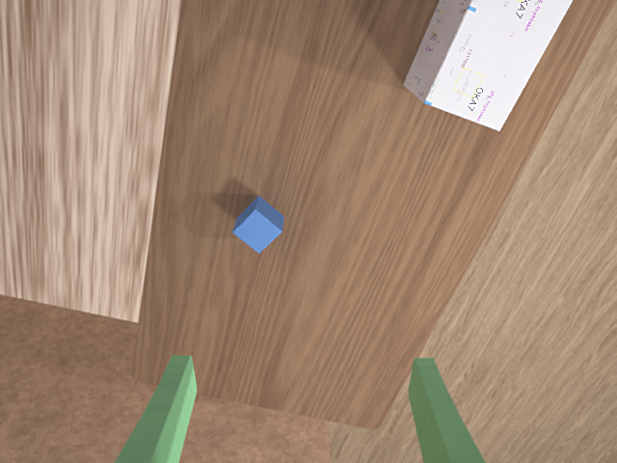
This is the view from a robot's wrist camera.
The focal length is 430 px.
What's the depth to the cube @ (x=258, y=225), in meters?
0.405

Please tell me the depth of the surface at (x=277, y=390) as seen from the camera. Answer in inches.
21.9

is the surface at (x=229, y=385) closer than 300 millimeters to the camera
nope

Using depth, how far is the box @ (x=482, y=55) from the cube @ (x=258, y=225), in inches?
9.1

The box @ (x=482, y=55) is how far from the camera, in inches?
11.5

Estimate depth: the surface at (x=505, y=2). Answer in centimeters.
27.7

